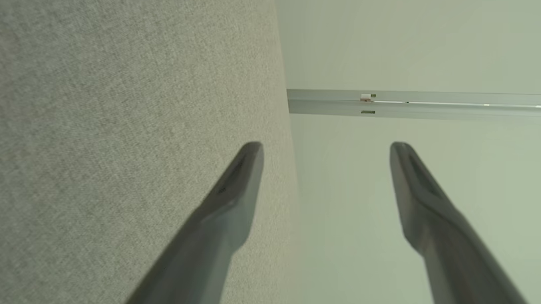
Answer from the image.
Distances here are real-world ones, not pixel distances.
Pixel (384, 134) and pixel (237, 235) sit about 31 inches from each other.
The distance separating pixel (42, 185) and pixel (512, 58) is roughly 31 inches.
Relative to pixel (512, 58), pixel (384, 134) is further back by 7 inches.
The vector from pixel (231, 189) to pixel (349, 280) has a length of 47 inches.
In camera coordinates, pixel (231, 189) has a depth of 3 inches.
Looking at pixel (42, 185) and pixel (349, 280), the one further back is pixel (349, 280).
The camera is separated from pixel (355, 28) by 26 inches.
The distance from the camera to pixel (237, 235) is 3 inches.
